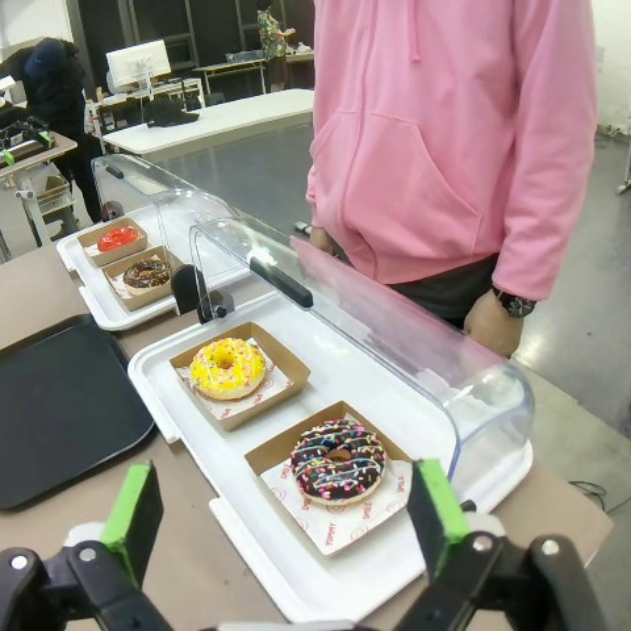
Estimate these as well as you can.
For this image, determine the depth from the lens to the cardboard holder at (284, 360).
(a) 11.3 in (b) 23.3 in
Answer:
(b)
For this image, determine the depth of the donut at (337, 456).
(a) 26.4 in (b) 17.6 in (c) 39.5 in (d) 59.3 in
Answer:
(b)
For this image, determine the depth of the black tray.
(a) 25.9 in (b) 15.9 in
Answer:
(a)
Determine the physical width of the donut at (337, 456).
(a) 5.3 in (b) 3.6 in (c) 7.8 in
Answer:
(b)
